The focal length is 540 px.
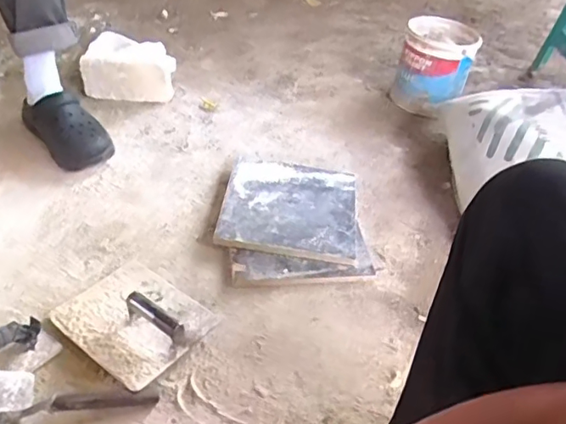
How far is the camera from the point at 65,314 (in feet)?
2.619

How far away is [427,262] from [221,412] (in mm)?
455

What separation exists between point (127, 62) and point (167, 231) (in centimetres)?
42.0

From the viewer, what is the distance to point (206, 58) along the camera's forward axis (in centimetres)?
136.4

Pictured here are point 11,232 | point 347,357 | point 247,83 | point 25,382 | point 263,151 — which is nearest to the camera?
point 25,382

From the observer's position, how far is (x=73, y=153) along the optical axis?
1001 millimetres

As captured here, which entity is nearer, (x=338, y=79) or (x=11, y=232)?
(x=11, y=232)

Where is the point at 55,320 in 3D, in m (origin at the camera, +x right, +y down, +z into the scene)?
(-0.331, 0.158, 0.792)

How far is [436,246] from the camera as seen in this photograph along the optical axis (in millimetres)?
1002

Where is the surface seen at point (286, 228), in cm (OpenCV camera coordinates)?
(0.6, 2.9, 94.8)

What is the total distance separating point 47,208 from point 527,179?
2.587 feet

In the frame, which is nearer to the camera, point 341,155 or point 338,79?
point 341,155

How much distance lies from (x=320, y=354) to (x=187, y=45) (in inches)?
37.28

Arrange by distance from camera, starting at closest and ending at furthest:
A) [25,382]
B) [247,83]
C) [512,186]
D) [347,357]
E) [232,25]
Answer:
[512,186] → [25,382] → [347,357] → [247,83] → [232,25]

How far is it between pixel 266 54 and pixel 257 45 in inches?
1.78

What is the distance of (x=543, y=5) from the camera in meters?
2.151

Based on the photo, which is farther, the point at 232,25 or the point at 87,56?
the point at 232,25

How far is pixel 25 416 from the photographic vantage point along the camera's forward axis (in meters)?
0.689

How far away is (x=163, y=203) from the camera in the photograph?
3.245 feet

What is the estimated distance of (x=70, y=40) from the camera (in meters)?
0.963

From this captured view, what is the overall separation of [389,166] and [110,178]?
564 millimetres

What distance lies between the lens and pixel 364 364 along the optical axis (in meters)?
0.803

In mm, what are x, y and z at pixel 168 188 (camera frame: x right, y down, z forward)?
(-216, -44, 1021)
